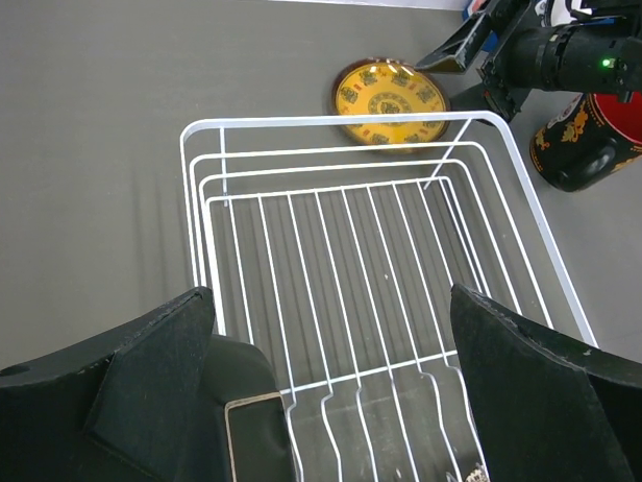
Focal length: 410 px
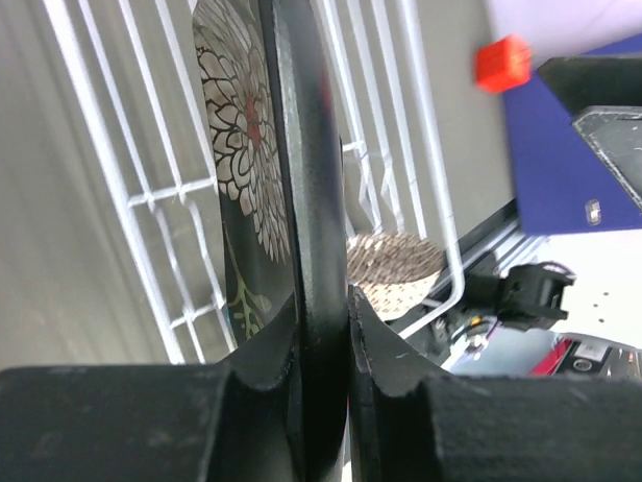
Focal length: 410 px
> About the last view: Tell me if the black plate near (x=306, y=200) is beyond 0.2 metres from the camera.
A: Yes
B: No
B
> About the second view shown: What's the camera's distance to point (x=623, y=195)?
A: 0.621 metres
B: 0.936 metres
A
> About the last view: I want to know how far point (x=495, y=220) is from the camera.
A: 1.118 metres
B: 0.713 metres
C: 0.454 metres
B
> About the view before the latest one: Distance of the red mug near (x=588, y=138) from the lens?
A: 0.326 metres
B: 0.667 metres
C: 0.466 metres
C
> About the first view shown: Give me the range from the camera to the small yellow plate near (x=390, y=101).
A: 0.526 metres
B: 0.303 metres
A
